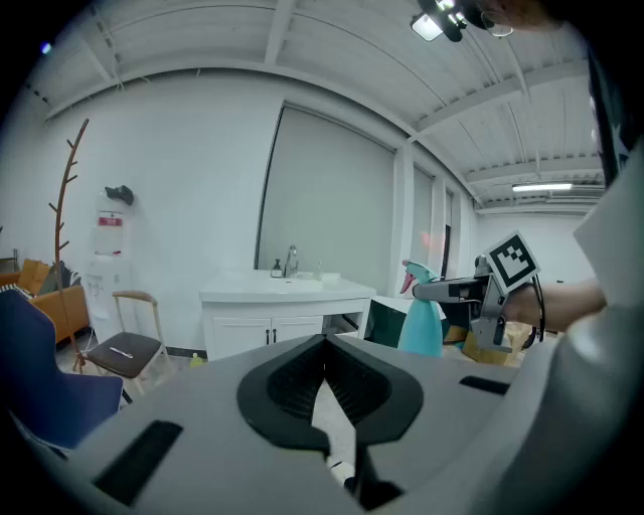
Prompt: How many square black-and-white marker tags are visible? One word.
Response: One

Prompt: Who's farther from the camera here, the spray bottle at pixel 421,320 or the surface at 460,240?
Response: The surface at 460,240

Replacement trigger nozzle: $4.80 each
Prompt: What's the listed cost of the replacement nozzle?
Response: $4.80 each

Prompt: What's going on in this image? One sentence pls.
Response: A wide-angle gripper camera looks across a gray surface while a person's hand with a tagged gripper device is next to a teal spray bottle, with a sink cabinet and chairs behind.

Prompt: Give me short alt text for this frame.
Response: Wrist-camera view of a bright white room

